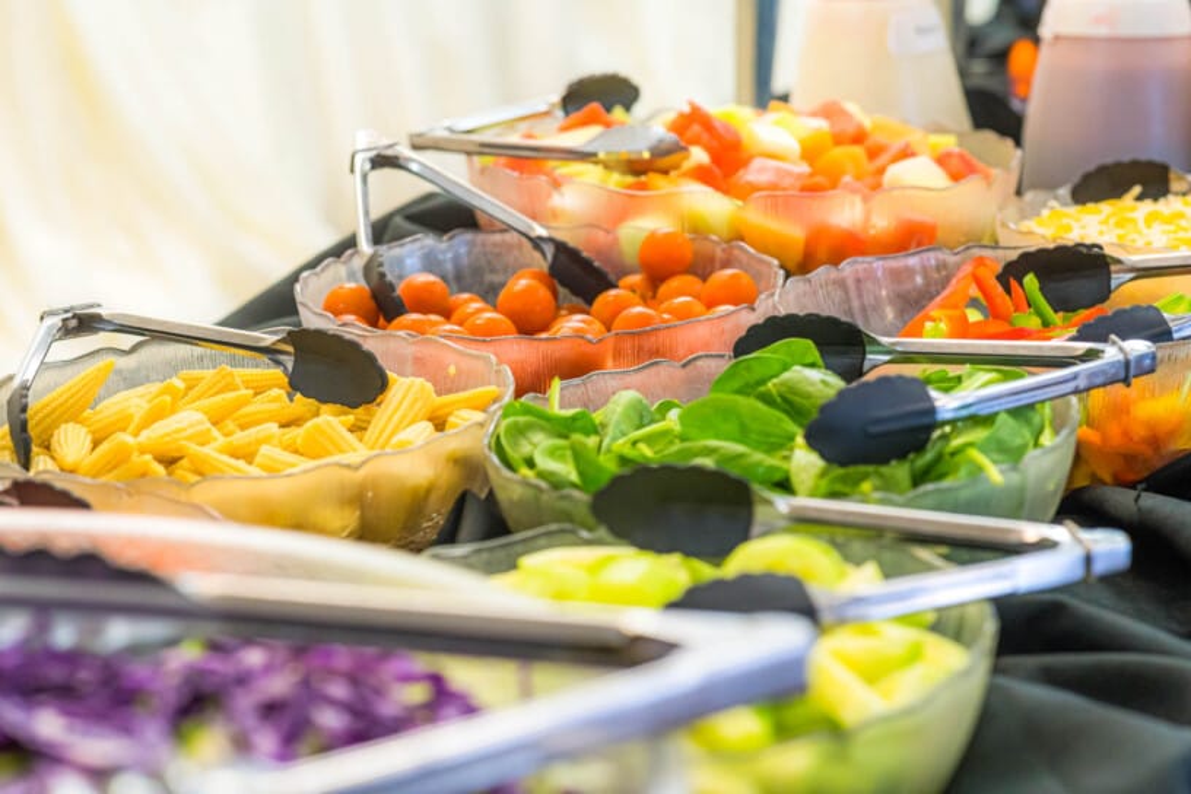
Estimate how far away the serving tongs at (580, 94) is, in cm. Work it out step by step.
Opposite edges: (410, 134), (683, 160)
Real span ≈ 25.2 cm
Span in pixels = sqrt((683 - 410)^2 + (160 - 134)^2) = 274 px
Focal length ≈ 1360 px
Depth = focal length * real span / span in pixels = 1360 * 25.2 / 274 = 125.1 cm
